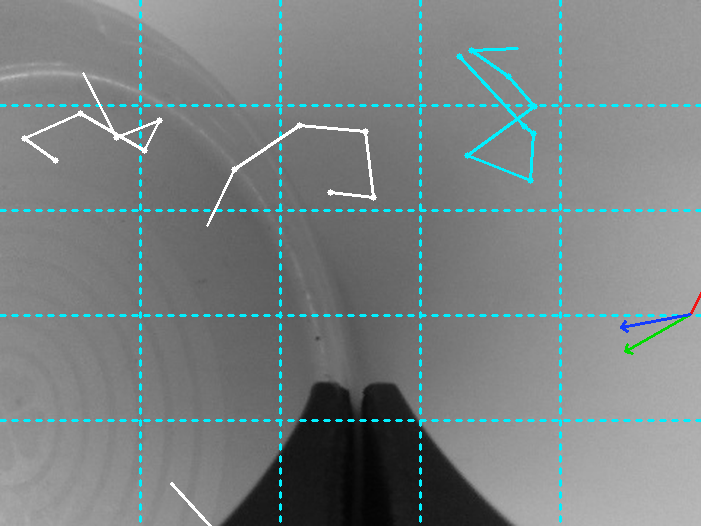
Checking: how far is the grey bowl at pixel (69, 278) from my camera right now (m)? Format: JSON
{"result_m": 0.151}
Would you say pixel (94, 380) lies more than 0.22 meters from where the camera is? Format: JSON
{"result": false}
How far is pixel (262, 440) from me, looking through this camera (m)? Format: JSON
{"result_m": 0.147}
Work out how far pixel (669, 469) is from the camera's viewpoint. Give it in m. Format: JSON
{"result_m": 0.202}
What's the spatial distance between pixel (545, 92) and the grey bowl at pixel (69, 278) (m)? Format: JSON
{"result_m": 0.161}
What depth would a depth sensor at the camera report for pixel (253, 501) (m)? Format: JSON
{"result_m": 0.079}
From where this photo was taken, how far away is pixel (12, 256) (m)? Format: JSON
{"result_m": 0.153}
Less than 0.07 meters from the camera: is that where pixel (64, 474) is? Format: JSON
{"result": false}
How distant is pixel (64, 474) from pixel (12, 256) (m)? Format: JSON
{"result_m": 0.053}
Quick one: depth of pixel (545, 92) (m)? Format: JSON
{"result_m": 0.225}
